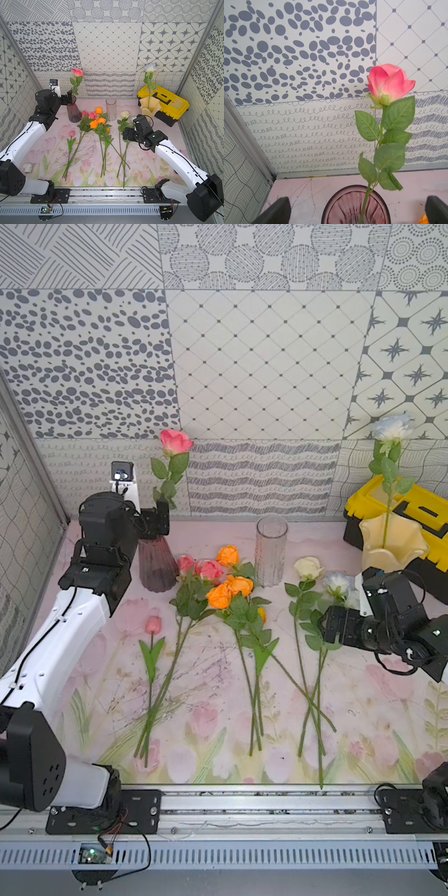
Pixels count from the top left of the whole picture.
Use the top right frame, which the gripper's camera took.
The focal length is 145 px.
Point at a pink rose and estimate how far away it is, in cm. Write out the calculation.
Position in the image: (388, 81)
Edge pixels: (370, 92), (405, 72)
Size in pixels = √((405 − 370)² + (92 − 72)²) = 40 px
Real size ≈ 5.6 cm
Distance from the camera = focal length × real size / size in pixels = 145 × 5.6 / 40 = 20.3 cm
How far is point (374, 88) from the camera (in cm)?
21.7
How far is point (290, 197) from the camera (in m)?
0.456
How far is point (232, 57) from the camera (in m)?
0.321
